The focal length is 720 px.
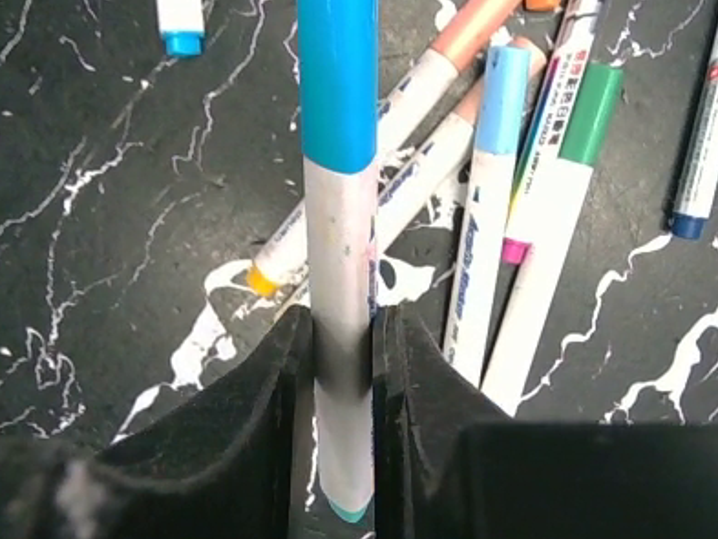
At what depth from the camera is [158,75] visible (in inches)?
8.75

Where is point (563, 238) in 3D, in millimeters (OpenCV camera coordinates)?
(64, -10, 221)

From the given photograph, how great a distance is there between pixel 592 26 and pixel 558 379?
114 mm

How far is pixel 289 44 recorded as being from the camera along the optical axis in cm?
21.9

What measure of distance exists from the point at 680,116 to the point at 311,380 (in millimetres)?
160

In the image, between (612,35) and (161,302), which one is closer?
(612,35)

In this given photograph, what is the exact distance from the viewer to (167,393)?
246 millimetres

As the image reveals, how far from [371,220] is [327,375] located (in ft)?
0.111

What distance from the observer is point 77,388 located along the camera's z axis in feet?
0.807

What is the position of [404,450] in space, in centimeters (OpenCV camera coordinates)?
(0.5, 1.9, 7.6)

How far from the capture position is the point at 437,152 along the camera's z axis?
0.709 ft

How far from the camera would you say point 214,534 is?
2.00 inches

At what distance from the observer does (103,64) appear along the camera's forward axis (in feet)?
0.728

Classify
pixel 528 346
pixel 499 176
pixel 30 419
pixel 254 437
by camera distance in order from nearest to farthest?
1. pixel 254 437
2. pixel 499 176
3. pixel 528 346
4. pixel 30 419

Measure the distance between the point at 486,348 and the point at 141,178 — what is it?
0.125 metres

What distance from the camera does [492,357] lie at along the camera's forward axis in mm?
234

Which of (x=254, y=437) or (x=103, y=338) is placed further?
(x=103, y=338)

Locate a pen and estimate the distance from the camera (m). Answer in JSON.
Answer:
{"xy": [344, 251], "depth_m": 0.123}
